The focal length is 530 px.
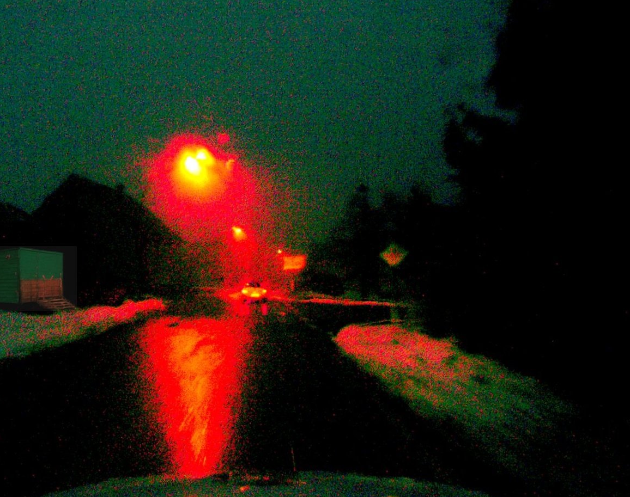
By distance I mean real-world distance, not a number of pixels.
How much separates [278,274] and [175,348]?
188 feet

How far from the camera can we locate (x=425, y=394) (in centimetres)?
681

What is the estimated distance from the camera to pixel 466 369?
791cm

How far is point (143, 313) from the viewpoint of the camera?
21.1 meters

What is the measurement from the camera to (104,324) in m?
16.7

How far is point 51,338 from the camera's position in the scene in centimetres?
1259

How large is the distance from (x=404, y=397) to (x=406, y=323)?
704 cm

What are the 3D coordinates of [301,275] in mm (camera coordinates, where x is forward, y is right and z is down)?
(68125, -1852, 3534)

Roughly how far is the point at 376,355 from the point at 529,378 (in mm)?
3604

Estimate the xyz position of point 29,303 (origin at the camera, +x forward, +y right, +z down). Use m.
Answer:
(22.53, -12.97, 2.48)

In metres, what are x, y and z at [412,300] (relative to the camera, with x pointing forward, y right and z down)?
(13.04, 2.28, 1.26)

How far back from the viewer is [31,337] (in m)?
12.6

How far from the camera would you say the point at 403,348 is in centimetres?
1032

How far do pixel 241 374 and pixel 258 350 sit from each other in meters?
2.75

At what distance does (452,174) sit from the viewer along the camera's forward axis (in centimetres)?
1680

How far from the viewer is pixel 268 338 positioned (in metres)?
13.2

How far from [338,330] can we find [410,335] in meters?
3.57

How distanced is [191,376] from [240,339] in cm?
494
